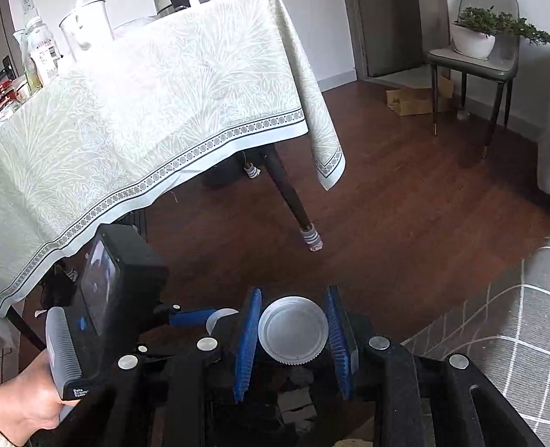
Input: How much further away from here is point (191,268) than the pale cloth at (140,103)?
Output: 56.9 cm
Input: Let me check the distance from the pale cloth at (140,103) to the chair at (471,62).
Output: 120.2 cm
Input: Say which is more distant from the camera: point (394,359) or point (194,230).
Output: Point (194,230)
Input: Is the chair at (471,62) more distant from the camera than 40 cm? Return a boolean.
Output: True
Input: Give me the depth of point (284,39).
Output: 38.6 cm
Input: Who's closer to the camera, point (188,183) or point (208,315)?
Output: Point (208,315)
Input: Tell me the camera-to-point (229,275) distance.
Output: 85.6 cm
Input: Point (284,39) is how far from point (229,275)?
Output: 69.4 cm
